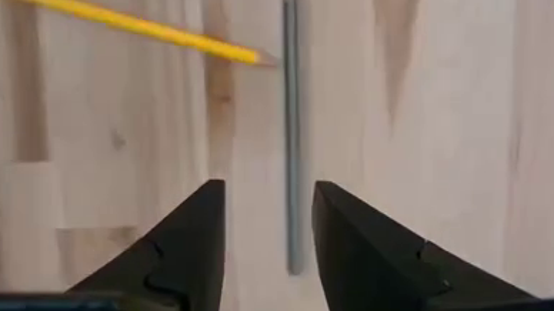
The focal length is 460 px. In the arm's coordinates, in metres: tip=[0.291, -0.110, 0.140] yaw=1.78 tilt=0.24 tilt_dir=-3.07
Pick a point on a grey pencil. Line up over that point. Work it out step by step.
Grey pencil: pixel (290, 120)
Where the gripper would land: (243, 127)
Gap right in the image ≈ 0.026 m
Gap up in the image ≈ 0.004 m
Image right, in the arm's axes = (cos(yaw), sin(yaw)) = (cos(1.78), sin(1.78)) = (-0.208, 0.978)
Image up, in the arm's axes = (-sin(yaw), cos(yaw)) = (-0.978, -0.208)
Move = gap right × image right + gap up × image up = 0.026 × (-0.208, 0.978) + 0.004 × (-0.978, -0.208) = (-0.009, 0.025) m
Target = tip + move = (0.291, -0.110) + (-0.009, 0.025) = (0.282, -0.085) m
Length of the move = √((-0.009)² + 0.025²) = 0.027 m
Lined up to begin with (within 0.02 m)? 0.027 ≥ 0.02, so no
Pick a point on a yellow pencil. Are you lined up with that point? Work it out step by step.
Yellow pencil: pixel (117, 17)
Where the gripper would land: (243, 127)
Gap right in the image ≈ -0.068 m
Gap up in the image ≈ 0.060 m
Image right, in the arm's axes = (cos(yaw), sin(yaw)) = (cos(1.78), sin(1.78)) = (-0.208, 0.978)
Image up, in the arm's axes = (-sin(yaw), cos(yaw)) = (-0.978, -0.208)
Move = gap right × image right + gap up × image up = -0.068 × (-0.208, 0.978) + 0.060 × (-0.978, -0.208) = (-0.045, -0.079) m
Target = tip + move = (0.291, -0.110) + (-0.045, -0.079) = (0.246, -0.189) m
Length of the move = √((-0.045)² + (-0.079)²) = 0.091 m
Lined up (within 0.02 m)? 0.091 ≥ 0.02, so no
